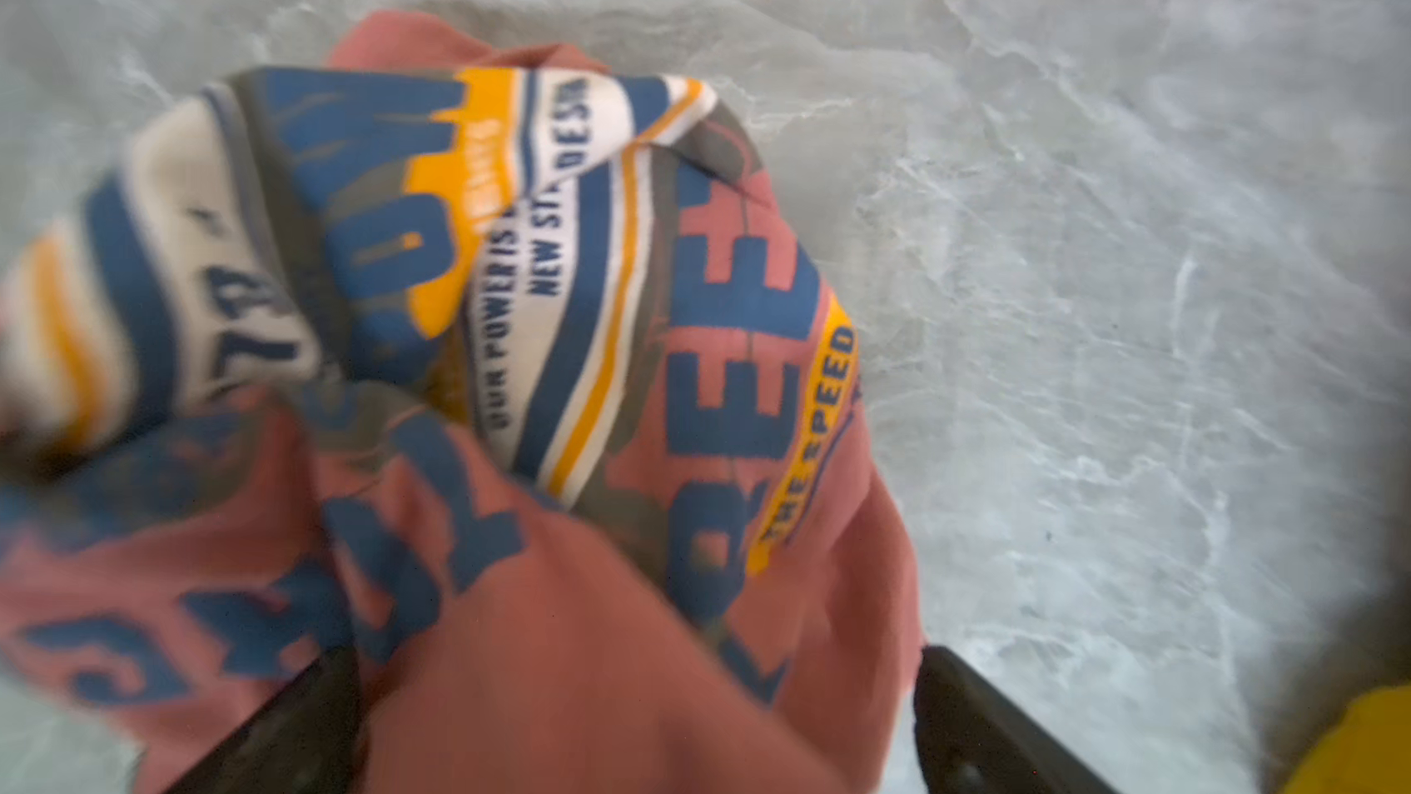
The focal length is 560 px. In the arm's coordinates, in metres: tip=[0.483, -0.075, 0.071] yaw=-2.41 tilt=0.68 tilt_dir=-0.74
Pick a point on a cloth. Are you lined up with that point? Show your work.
Cloth: pixel (414, 377)
Spot straight below the gripper: (646, 616)
Offset right in the image ≈ -0.036 m
Offset up in the image ≈ 0.048 m
Image right, in the arm's axes = (cos(yaw), sin(yaw)) = (cos(-2.41), sin(-2.41)) = (-0.744, -0.668)
Image up, in the arm's axes = (-sin(yaw), cos(yaw)) = (0.668, -0.744)
Move = offset right × image right + offset up × image up = -0.036 × (-0.744, -0.668) + 0.048 × (0.668, -0.744) = (0.059, -0.012) m
New position = tip + move = (0.483, -0.075) + (0.059, -0.012) = (0.542, -0.087) m
Distance to move = √(0.059² + (-0.012)²) = 0.060 m
Lined up (within 0.02 m)? 0.060 ≥ 0.02, so no
